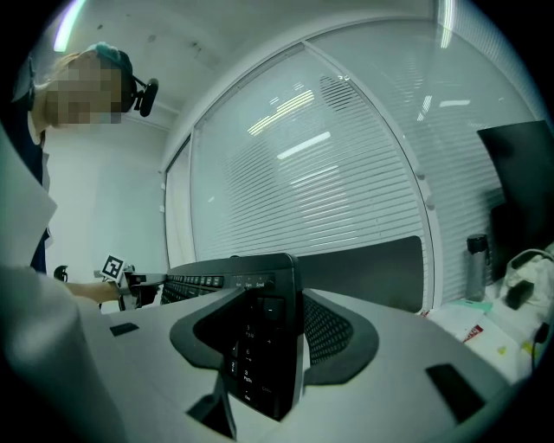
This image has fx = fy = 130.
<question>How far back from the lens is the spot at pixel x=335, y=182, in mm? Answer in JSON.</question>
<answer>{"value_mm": 403}</answer>
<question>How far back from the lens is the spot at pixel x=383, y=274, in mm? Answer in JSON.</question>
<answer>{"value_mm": 273}</answer>
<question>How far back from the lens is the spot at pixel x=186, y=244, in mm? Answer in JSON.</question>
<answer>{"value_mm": 1052}</answer>
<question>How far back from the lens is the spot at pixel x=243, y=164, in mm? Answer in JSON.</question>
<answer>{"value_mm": 629}</answer>
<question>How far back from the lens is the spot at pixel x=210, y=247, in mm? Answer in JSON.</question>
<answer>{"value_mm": 740}</answer>
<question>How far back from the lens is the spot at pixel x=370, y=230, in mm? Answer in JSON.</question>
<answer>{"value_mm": 345}</answer>
